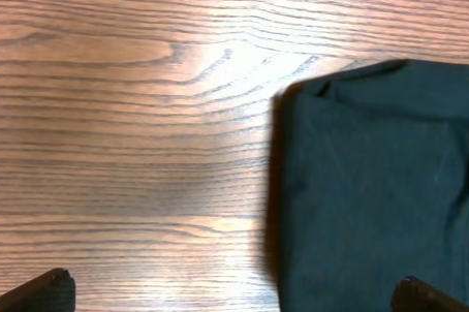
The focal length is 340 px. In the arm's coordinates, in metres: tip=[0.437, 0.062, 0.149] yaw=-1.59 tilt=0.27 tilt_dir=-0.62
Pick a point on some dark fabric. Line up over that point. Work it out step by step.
Dark fabric: pixel (424, 168)
Spot straight below the gripper: (201, 167)
Offset right in the picture ≈ 0.160 m
Offset up in the picture ≈ 0.000 m
Picture right, in the arm's axes = (cos(yaw), sin(yaw)) = (cos(-1.59), sin(-1.59)) = (-0.019, -1.000)
Picture up, in the arm's axes = (-sin(yaw), cos(yaw)) = (1.000, -0.019)
Move = offset right × picture right + offset up × picture up = 0.160 × (-0.019, -1.000) + 0.000 × (1.000, -0.019) = (-0.003, -0.160) m
Goal = tip + move = (0.437, 0.062) + (-0.003, -0.160) = (0.434, -0.098) m
Length of the move = √((-0.003)² + (-0.160)²) = 0.160 m
Lined up already (within 0.02 m)? 0.160 ≥ 0.02, so no
